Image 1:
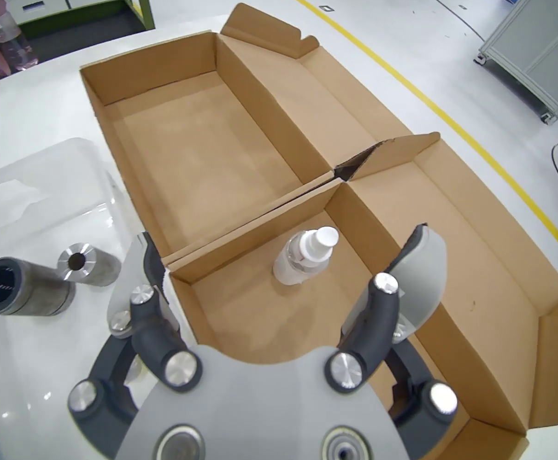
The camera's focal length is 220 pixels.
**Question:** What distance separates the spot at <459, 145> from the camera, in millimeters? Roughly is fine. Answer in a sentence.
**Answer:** The camera is separated from the spot at <459, 145> by 1378 millimetres.

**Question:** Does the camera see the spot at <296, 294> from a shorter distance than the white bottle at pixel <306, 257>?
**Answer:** no

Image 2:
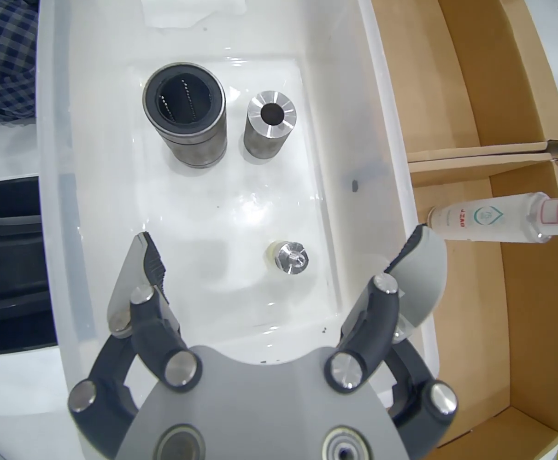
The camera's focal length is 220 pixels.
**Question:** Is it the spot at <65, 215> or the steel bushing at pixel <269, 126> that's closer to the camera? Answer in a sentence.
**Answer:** In this photo, of the spot at <65, 215> and the steel bushing at pixel <269, 126>, the one closer to the camera is the spot at <65, 215>.

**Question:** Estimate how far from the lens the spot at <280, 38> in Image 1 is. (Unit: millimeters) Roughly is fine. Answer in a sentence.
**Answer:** The camera sees the spot at <280, 38> in Image 1 at a depth of 398 millimetres.

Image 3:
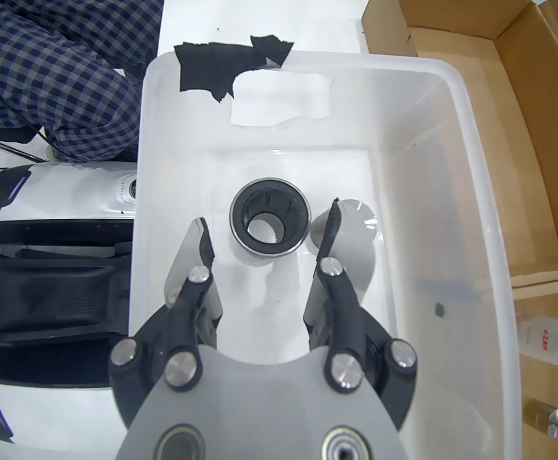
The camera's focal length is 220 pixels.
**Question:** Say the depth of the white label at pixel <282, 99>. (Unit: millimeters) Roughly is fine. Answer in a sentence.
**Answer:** The white label at pixel <282, 99> is at a depth of 152 millimetres.

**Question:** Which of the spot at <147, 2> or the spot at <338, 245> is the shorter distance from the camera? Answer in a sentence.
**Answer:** Between the spot at <147, 2> and the spot at <338, 245>, the one that comes first in depth is the spot at <338, 245>.

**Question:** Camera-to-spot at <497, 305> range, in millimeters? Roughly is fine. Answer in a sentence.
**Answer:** From where the picture was taken, the spot at <497, 305> is about 114 millimetres away.

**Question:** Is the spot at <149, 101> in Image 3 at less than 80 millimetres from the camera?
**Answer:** no

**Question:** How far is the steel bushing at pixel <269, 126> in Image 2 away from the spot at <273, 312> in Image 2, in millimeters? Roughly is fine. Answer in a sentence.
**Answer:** The distance separating the steel bushing at pixel <269, 126> in Image 2 and the spot at <273, 312> in Image 2 is roughly 166 millimetres.

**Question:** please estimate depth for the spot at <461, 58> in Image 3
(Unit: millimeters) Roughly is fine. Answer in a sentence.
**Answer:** The distance from the camera to the spot at <461, 58> in Image 3 is 254 millimetres.

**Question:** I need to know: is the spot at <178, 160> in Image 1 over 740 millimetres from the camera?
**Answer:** no

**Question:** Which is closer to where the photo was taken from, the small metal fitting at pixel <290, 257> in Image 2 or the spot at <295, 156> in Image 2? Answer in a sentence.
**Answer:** The nearer to the camera, of the small metal fitting at pixel <290, 257> in Image 2 and the spot at <295, 156> in Image 2, is the small metal fitting at pixel <290, 257> in Image 2.

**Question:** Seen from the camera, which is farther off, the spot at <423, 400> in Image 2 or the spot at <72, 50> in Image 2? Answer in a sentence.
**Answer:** Between the spot at <423, 400> in Image 2 and the spot at <72, 50> in Image 2, the greater distance from the camera belongs to the spot at <72, 50> in Image 2.

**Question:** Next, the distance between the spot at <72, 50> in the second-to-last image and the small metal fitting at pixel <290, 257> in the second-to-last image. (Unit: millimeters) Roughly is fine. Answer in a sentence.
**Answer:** The direct distance between the spot at <72, 50> in the second-to-last image and the small metal fitting at pixel <290, 257> in the second-to-last image works out to 193 millimetres.

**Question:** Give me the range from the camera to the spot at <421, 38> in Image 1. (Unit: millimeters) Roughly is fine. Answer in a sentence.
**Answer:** Looking through the camera, the spot at <421, 38> in Image 1 is about 1947 millimetres away.

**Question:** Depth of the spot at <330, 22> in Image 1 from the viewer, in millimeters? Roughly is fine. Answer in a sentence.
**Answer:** From the lens, the spot at <330, 22> in Image 1 is about 1717 millimetres away.

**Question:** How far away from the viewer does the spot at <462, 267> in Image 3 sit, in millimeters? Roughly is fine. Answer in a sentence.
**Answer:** As far as I can tell, the spot at <462, 267> in Image 3 is 134 millimetres from the camera.

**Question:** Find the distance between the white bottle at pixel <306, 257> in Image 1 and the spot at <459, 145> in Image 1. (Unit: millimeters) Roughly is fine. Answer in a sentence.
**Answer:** Measured in 3D, the distance from the white bottle at pixel <306, 257> in Image 1 to the spot at <459, 145> in Image 1 is 1768 millimetres.

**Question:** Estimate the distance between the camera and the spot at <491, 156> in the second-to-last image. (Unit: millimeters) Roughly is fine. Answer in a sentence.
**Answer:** The spot at <491, 156> in the second-to-last image sits 185 millimetres from the camera.

